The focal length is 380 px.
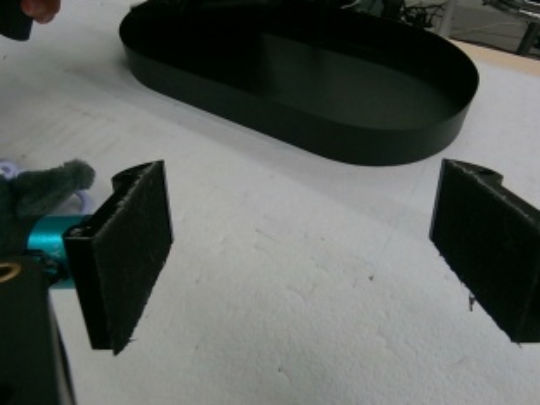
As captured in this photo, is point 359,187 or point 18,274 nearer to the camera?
point 18,274

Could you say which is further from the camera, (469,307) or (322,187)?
(322,187)

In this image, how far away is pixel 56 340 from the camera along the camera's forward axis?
54 millimetres

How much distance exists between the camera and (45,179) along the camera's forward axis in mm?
187

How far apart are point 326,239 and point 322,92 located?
0.144m

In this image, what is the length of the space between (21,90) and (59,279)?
29.8cm

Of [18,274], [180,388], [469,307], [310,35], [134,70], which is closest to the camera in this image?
[18,274]

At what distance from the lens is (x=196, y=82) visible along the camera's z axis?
267 mm

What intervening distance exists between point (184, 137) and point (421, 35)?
20.8 cm

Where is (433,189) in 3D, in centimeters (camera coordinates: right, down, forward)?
(9.8, -0.8, 22.5)

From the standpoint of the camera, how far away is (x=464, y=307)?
0.174 m

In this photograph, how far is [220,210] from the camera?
0.216m

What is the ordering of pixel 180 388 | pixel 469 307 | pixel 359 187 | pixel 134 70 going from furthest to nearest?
pixel 134 70 → pixel 359 187 → pixel 469 307 → pixel 180 388

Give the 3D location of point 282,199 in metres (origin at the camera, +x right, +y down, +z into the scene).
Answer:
(0.008, -0.002, 0.221)

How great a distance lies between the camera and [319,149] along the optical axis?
9.59 inches

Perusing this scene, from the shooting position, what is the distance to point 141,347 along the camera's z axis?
16.4cm

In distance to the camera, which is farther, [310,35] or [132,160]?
[310,35]

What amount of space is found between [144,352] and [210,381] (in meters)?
0.032

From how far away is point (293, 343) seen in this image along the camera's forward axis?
0.537 feet

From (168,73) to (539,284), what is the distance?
0.868 feet

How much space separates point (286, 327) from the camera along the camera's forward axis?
0.168 metres

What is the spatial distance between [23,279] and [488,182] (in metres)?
0.102

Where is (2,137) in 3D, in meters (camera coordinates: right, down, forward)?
(-0.189, -0.046, 0.264)
